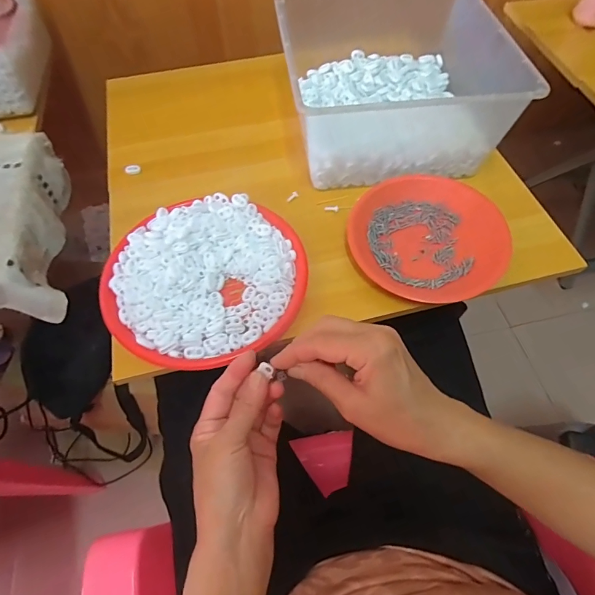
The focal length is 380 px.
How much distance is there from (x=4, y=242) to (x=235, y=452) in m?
0.446

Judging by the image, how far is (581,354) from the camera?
38.08 inches

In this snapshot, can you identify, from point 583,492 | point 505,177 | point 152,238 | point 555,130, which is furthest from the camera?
point 555,130

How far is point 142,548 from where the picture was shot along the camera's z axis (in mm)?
352

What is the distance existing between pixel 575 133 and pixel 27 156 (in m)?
1.120

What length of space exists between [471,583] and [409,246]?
0.355m

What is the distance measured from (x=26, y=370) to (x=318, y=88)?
0.674 metres

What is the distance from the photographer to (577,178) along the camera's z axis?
117.7 cm

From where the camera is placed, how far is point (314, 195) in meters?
0.555

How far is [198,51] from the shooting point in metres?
0.826

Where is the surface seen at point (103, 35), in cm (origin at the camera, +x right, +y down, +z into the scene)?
(-39.1, -52.7, 76.9)

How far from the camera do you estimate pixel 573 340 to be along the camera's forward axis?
3.210 feet

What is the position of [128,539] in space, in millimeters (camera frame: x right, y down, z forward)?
(-154, 220, 348)

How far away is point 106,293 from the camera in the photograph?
442mm

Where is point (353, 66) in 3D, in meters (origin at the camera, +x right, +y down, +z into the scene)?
(0.090, -0.374, 0.618)

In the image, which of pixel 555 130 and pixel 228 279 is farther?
pixel 555 130

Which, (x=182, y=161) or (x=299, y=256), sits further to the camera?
(x=182, y=161)

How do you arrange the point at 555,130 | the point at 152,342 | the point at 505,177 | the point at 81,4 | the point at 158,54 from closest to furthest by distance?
1. the point at 152,342
2. the point at 505,177
3. the point at 81,4
4. the point at 158,54
5. the point at 555,130

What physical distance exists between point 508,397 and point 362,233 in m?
0.710

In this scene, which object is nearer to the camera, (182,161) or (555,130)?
(182,161)

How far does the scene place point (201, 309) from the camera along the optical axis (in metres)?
0.441

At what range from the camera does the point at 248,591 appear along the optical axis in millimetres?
262

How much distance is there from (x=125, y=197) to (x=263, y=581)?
19.72 inches
